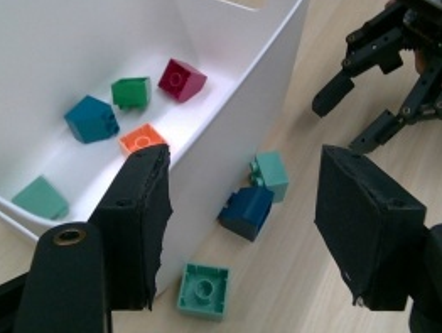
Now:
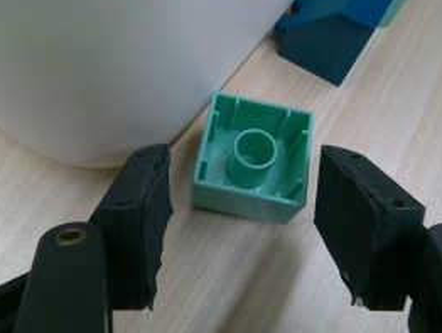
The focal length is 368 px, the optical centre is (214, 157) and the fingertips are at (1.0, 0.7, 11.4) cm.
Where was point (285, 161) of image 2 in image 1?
[221, 291]
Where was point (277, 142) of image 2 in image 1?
[214, 284]
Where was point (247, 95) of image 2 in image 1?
[201, 261]
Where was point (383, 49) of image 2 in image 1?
[279, 216]
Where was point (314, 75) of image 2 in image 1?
[240, 236]
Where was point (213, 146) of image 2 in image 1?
[186, 289]
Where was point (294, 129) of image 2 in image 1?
[222, 277]
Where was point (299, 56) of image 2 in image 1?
[232, 227]
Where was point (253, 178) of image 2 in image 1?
[203, 304]
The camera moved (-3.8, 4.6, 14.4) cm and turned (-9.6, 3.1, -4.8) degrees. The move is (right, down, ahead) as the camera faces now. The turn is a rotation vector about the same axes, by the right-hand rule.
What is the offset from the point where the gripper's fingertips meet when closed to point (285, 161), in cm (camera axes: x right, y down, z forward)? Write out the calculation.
In image 1: (221, 291)
Lens distortion: small
With the camera's turn undone = (221, 291) rotated by (9.6, -3.1, 4.8) degrees = (193, 224)
Disparity in x = 193 - 285 = -92 px
Pixels from centre = 193 - 214 = -21 px
Depth = (focal length * move right - pixels from centre * move ahead) / disparity = (368 * (-3.8) - (-21) * 14.4) / (-92) = (-1398.4 - (-302.4)) / (-92) = -1096 / (-92) = 11.9 cm
Right of the camera = (x - centre x) * depth / focal length = (285 - 214) * 11.9 / 368 = 2.3 cm
Down from the camera = (y - centre y) * depth / focal length = (161 - 157) * 11.9 / 368 = 0.1 cm
From the fingertips = (right, down, depth) - fingertips = (2.3, 0.1, 11.9) - (1.0, 0.7, 11.4) = (1.3, -0.6, 0.5) cm
Is that point where the fingertips would close? maybe
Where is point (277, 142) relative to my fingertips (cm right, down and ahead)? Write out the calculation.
In image 1: (214, 284)
Lens distortion: small
With the camera's turn undone = (214, 284) rotated by (9.6, -3.1, 4.8) degrees = (187, 217)
Disparity in x = 187 - 277 = -90 px
Pixels from centre = 187 - 214 = -27 px
Depth = (focal length * move right - pixels from centre * move ahead) / disparity = (368 * (-3.8) - (-27) * 14.4) / (-90) = (-1398.4 - (-388.8)) / (-90) = -1009.6 / (-90) = 11.2 cm
Right of the camera = (x - centre x) * depth / focal length = (277 - 214) * 11.2 / 368 = 1.9 cm
Down from the camera = (y - centre y) * depth / focal length = (142 - 157) * 11.2 / 368 = -0.5 cm
From the fingertips = (right, down, depth) - fingertips = (1.9, -0.5, 11.2) - (1.0, 0.7, 11.4) = (0.9, -1.2, -0.2) cm
Is that point where the fingertips would close? maybe
